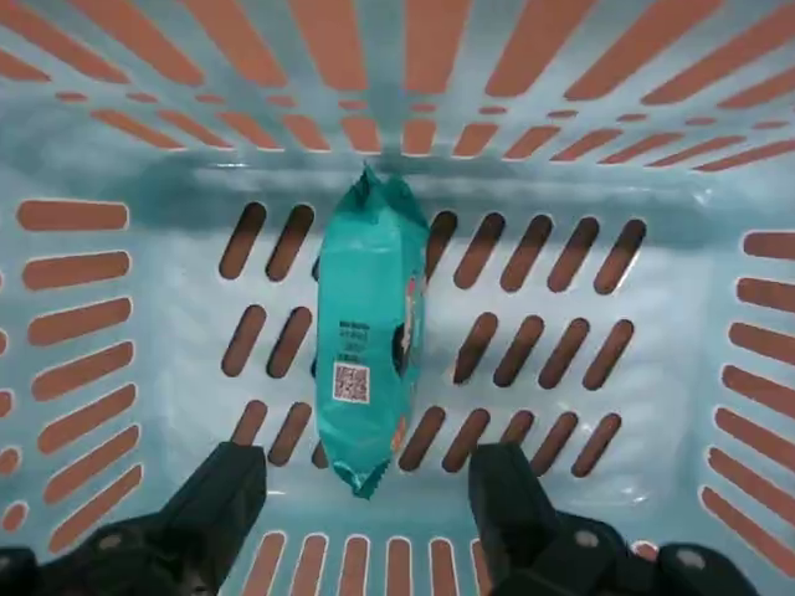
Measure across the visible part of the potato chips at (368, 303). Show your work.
Physical span ≈ 12.3 cm
Edge pixels: (360, 497), (374, 173)
Apparent span = √((374 − 360)² + (497 − 173)²) = 324 px
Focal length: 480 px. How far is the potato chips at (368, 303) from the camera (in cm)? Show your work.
Depth = focal length × physical span ÷ apparent span = 480 × 12.3 ÷ 324 = 18.2 cm
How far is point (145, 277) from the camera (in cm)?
21.2
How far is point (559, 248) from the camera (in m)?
0.220
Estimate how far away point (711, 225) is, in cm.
21.2
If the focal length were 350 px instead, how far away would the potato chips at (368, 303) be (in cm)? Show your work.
Depth = focal length × physical span ÷ apparent span = 350 × 12.3 ÷ 324 = 13.3 cm
